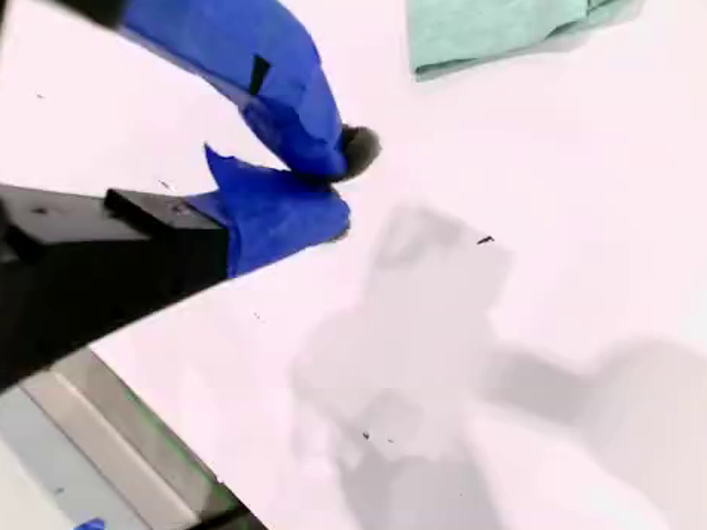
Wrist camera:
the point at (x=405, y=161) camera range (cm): 18.0
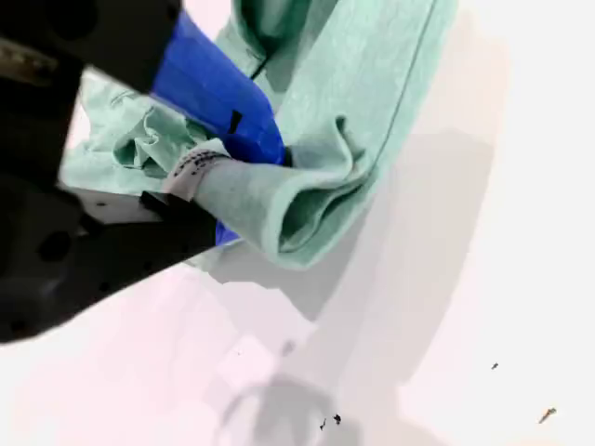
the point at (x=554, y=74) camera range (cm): 13.3
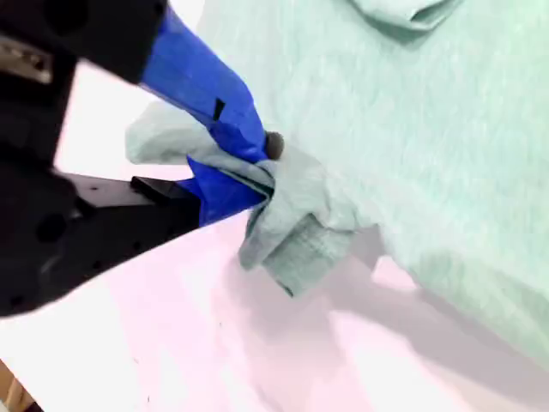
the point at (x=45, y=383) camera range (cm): 24.9
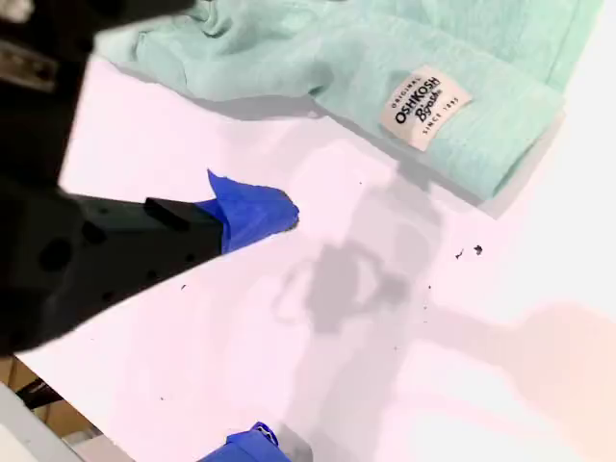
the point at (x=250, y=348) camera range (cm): 21.6
